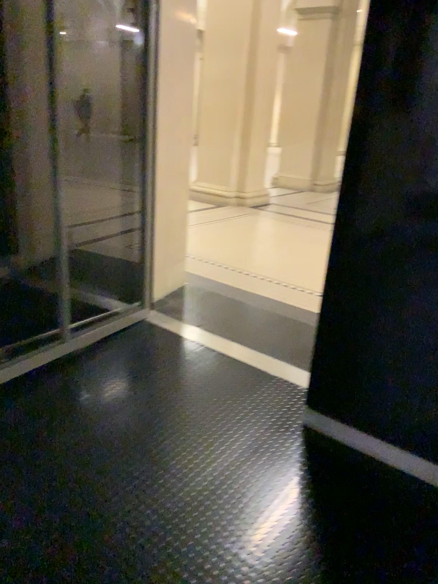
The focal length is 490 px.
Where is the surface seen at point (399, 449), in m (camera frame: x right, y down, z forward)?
(0.76, 0.68, 2.03)

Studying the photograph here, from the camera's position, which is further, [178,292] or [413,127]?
[178,292]

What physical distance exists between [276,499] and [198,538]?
1.13ft

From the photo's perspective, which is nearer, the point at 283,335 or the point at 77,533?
the point at 77,533

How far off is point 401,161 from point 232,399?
1385 millimetres

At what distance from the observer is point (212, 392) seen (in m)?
2.53

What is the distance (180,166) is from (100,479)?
2246 millimetres

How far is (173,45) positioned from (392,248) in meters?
2.09

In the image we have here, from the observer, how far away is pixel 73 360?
2.79 metres

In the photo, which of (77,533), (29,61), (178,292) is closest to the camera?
(77,533)

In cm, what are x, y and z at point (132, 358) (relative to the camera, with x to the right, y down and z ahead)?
(-50, 42, 282)

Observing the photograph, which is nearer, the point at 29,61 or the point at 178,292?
the point at 29,61

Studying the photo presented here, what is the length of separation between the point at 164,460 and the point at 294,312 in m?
1.76

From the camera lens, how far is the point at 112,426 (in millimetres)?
2254

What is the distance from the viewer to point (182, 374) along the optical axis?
269cm

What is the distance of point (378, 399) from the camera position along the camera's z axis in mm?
2035

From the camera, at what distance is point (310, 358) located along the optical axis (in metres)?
2.28

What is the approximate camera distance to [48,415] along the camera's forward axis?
7.50 feet

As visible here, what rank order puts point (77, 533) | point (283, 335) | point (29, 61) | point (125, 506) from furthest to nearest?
point (283, 335) > point (29, 61) > point (125, 506) > point (77, 533)

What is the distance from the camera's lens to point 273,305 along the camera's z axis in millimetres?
3643

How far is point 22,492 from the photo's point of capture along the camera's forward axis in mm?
1867

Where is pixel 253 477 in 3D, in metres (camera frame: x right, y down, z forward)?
(0.14, 0.78, 1.99)

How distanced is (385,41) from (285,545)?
180 centimetres
